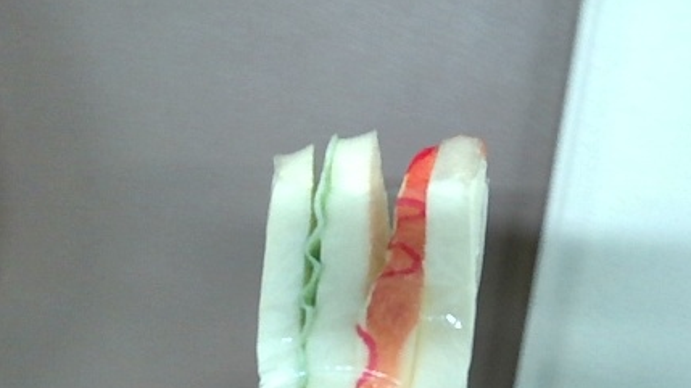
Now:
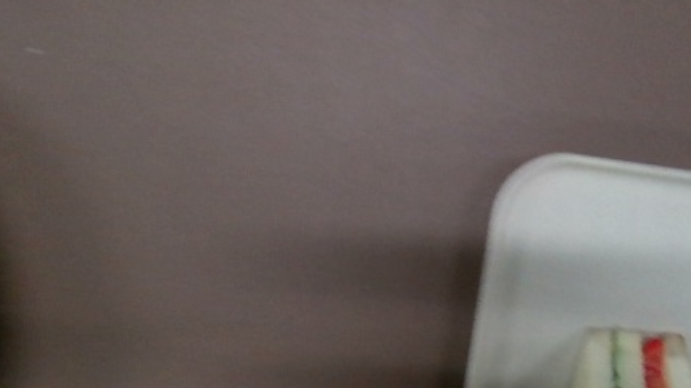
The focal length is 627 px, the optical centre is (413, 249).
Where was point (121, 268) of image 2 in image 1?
[102, 97]
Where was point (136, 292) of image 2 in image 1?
[121, 128]
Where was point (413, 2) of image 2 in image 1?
out of view
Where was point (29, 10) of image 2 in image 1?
out of view
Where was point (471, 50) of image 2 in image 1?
out of view
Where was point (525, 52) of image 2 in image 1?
out of view
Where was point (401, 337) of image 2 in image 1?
hidden
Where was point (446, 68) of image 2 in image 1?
out of view
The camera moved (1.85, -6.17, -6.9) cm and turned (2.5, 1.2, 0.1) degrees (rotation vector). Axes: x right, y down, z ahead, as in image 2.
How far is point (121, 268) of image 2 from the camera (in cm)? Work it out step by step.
Same point in image 1: (102, 97)
Lens distortion: small
Without the rotation = (102, 97) rotated by (-2.5, -1.2, -0.1) degrees = (88, 125)
Parallax in y = 125 − 268 = -143 px
Pixels from centre = 125 − 249 = -124 px
Depth = (focal length × move down − pixels from centre × move ahead) ÷ parallax = (627 × (-6.17) − (-124) × (-6.9)) ÷ (-143) = (-3868.59 − 855.6) ÷ (-143) = -4724.19 ÷ (-143) = 33.0 cm
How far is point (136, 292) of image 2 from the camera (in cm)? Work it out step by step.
Same point in image 1: (121, 128)
Lens distortion: small
Without the rotation = (121, 128) rotated by (-2.5, -1.2, -0.1) degrees = (107, 156)
Parallax in y = 156 − 292 = -136 px
Pixels from centre = 156 − 249 = -93 px
Depth = (focal length × move down − pixels from centre × move ahead) ÷ parallax = (627 × (-6.17) − (-93) × (-6.9)) ÷ (-136) = (-3868.59 − 641.7) ÷ (-136) = -4510.29 ÷ (-136) = 33.2 cm
